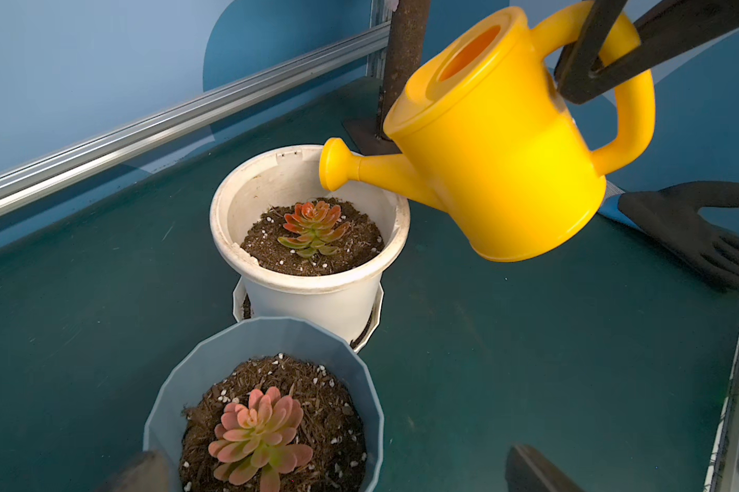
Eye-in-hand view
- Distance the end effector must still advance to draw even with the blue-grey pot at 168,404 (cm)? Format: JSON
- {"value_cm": 9.1}
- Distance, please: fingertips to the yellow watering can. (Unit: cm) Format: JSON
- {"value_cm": 17.2}
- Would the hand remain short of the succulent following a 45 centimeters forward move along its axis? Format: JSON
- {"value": false}
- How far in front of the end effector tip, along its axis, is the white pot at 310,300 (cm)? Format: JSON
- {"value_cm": 15.4}
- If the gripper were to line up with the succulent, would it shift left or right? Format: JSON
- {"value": "left"}
